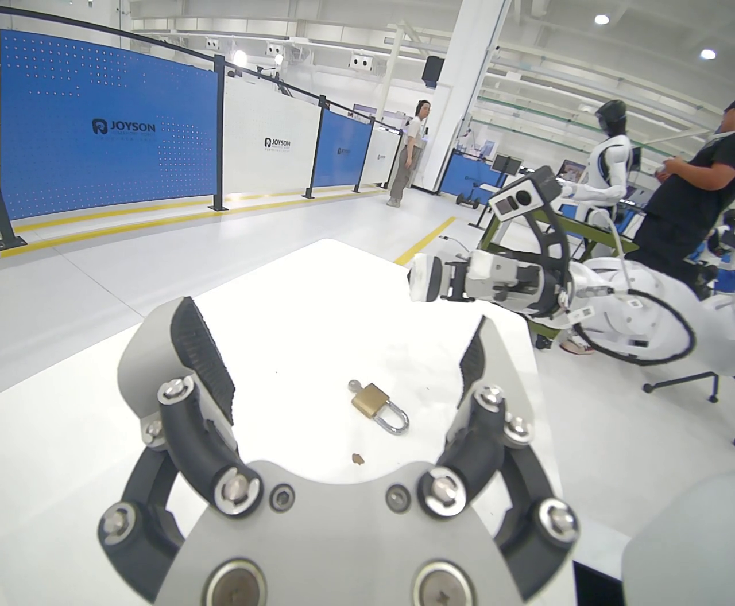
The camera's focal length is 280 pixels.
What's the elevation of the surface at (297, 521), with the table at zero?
227 mm
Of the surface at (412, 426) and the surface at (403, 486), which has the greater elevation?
the surface at (403, 486)
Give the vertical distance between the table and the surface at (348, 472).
0 mm
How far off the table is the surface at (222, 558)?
224 mm
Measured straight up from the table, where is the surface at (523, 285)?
205 mm
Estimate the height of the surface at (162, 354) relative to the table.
224 mm
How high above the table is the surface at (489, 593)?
234 mm
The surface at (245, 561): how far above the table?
225 mm
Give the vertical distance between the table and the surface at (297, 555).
227 mm
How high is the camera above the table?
293 mm
